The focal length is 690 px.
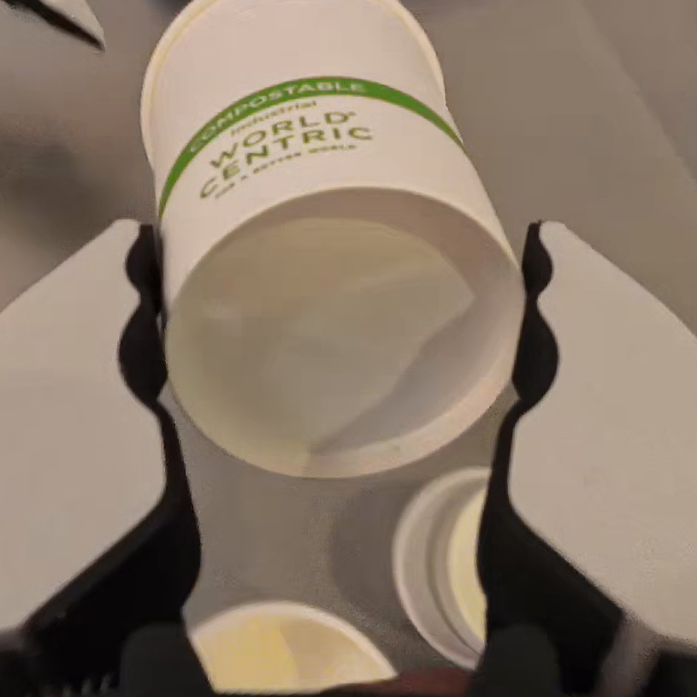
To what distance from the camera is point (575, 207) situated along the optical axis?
399 millimetres

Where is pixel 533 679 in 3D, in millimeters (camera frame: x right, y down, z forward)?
(15, 26, 60)

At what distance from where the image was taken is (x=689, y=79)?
0.420 metres

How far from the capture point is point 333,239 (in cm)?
10.4

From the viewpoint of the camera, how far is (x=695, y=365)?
0.091 m

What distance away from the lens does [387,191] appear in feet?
0.325

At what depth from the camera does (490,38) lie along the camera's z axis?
0.430m

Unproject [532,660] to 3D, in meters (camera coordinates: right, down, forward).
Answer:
(0.016, 0.025, 0.061)

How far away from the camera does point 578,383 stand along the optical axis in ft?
0.290

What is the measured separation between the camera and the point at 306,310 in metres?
0.111

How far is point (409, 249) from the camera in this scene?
107 mm
